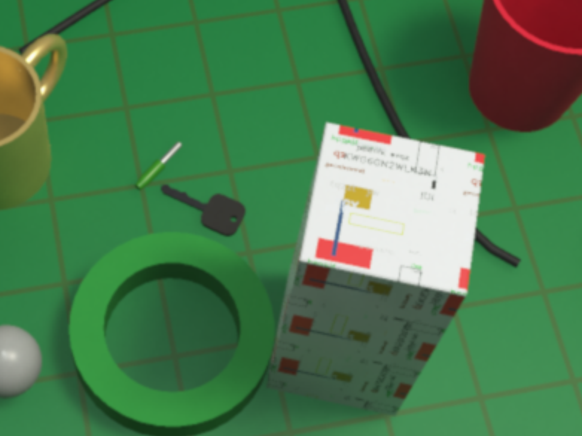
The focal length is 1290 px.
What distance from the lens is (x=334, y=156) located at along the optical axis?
58.9 centimetres

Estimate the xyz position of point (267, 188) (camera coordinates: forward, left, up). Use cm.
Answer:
(78.5, 1.5, 1.8)

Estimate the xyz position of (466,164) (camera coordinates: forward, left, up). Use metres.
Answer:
(0.594, -0.079, 0.024)

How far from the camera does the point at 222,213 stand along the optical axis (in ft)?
2.533

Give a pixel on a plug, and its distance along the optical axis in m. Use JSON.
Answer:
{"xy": [157, 167], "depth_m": 0.776}

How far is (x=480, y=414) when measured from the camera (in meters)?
0.739

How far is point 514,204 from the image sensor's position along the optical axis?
2.614ft

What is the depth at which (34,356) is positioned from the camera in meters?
0.695

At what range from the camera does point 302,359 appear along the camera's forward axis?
67.8 centimetres

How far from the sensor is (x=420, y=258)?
572 mm

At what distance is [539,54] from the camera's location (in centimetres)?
72.0

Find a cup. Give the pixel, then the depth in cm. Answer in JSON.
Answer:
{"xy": [558, 6], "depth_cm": 80.3}
